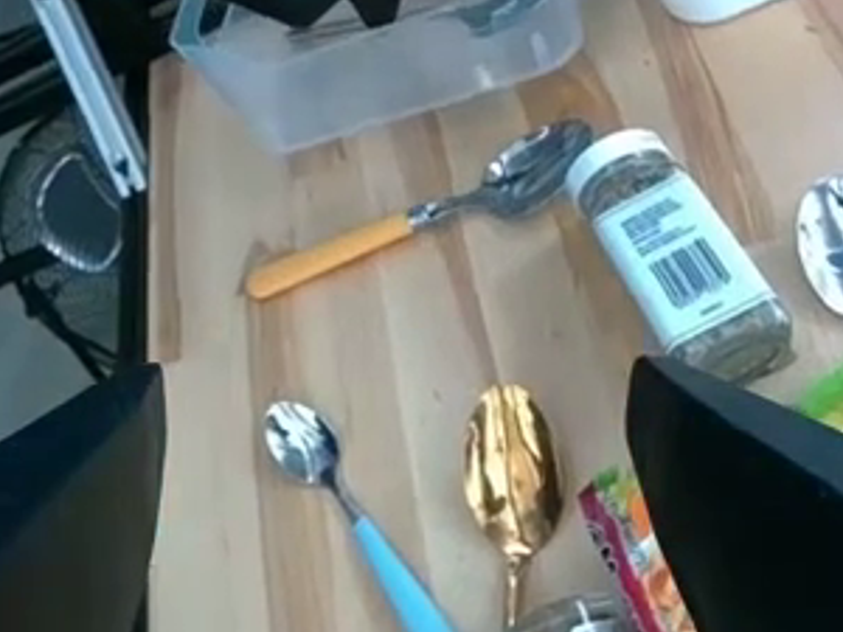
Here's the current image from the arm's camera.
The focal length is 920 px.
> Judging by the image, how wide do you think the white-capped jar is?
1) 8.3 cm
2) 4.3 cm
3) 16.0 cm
2)
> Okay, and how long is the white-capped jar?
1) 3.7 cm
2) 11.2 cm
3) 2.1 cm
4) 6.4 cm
2)
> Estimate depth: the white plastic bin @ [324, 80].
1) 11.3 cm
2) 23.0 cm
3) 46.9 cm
3)
